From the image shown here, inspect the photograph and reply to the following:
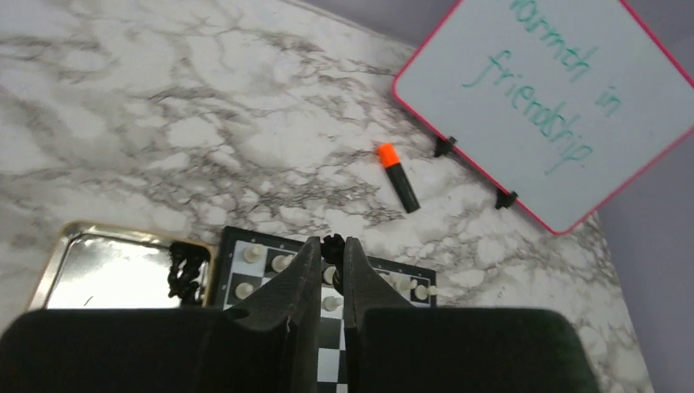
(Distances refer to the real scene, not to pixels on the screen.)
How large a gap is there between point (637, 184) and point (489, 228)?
430 mm

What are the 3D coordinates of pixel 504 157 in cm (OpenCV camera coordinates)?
(25.9, -6.4, 58.5)

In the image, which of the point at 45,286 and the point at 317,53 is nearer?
the point at 45,286

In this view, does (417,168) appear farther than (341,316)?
Yes

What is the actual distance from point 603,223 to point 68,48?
1.00 m

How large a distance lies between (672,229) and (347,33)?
73.5 cm

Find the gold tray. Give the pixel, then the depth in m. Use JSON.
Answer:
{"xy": [104, 270], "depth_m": 0.318}

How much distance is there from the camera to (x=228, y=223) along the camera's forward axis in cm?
38.8

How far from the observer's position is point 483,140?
22.62 inches

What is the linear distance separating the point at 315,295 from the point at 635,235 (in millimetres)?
915

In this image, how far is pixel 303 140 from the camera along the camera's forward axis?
47.1cm

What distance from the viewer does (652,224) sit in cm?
72.8

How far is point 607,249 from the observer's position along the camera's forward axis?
29.82 inches

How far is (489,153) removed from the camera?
22.94 inches

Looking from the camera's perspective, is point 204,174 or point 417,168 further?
point 417,168

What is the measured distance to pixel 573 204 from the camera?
614mm

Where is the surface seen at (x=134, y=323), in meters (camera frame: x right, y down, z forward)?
(-0.020, 0.012, 0.034)

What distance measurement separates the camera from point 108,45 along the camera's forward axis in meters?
0.39
